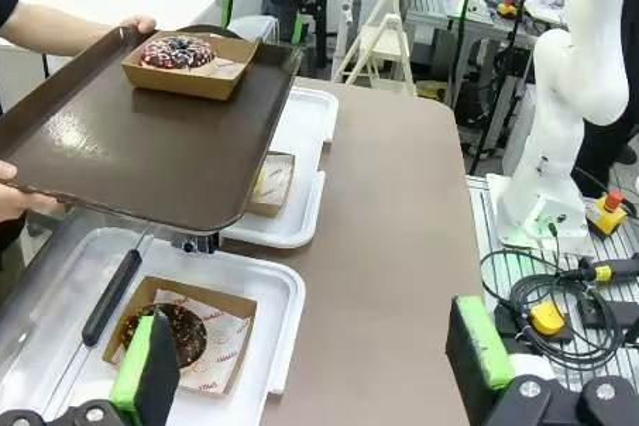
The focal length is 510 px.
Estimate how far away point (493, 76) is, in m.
2.799
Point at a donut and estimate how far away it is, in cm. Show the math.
Position in the image: (171, 52)
Edge pixels: (143, 49), (215, 57)
Apparent size = sqrt((215 - 143)^2 + (57 - 49)^2) = 72 px
Physical size ≈ 9.1 cm
Depth = focal length * physical size / apparent size = 510 * 9.1 / 72 = 64.5 cm
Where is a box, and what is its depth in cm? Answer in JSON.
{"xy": [236, 51], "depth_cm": 65.8}
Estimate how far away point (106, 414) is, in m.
0.093
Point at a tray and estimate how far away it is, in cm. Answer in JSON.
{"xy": [102, 144], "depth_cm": 50.9}
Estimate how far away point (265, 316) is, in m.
0.596
